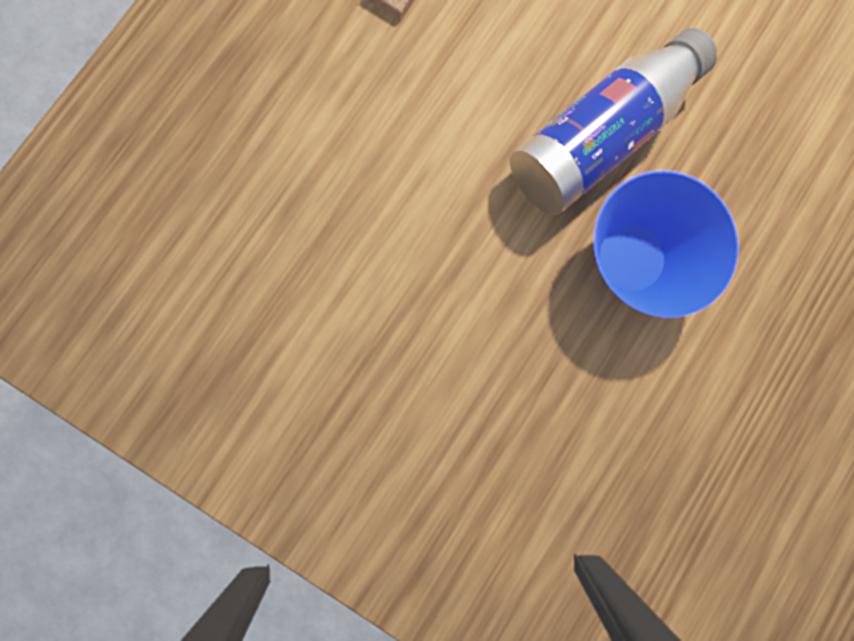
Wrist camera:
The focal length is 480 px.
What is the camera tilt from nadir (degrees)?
5
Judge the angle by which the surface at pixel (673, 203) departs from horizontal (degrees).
64
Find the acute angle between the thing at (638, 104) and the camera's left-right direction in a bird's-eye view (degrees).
40
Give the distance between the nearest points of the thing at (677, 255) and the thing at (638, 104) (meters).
0.015
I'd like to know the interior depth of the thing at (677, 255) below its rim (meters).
0.040
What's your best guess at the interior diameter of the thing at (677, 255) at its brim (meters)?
0.080
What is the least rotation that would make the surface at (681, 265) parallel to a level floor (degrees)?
63
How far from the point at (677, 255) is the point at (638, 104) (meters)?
0.093
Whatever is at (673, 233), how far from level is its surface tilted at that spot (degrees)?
63
